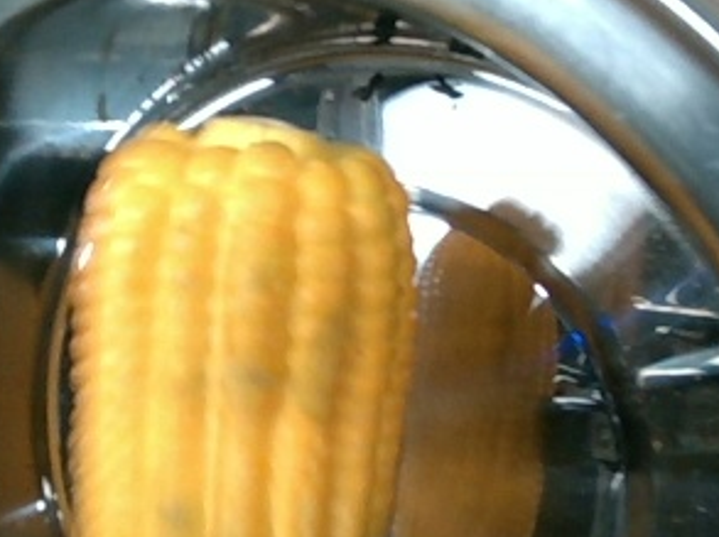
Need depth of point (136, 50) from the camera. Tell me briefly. Estimated at 18.4 cm.
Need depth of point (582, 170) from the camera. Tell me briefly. Estimated at 21.2 cm.
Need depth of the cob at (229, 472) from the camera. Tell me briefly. Estimated at 14.2 cm.
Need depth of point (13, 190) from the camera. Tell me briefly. Estimated at 20.7 cm.
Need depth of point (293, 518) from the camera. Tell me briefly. Estimated at 14.3 cm.
